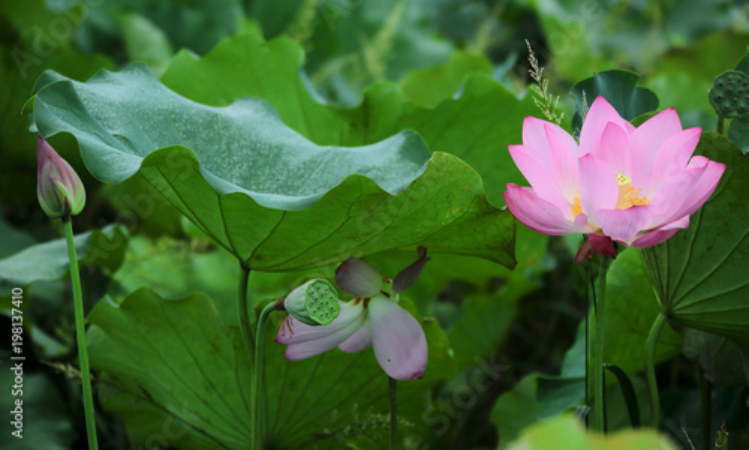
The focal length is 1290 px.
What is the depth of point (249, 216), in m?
1.27
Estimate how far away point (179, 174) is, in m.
1.25
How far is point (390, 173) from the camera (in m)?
1.39
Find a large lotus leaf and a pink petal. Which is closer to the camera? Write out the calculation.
Large lotus leaf: pixel (271, 177), depth ≈ 140.4 cm
Pink petal: pixel (321, 333), depth ≈ 121.7 cm
Depths: 121.7 < 140.4
Closer: pink petal
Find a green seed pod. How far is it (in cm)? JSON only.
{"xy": [313, 303], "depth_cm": 114.0}
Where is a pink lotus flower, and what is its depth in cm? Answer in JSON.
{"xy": [611, 179], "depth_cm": 111.1}
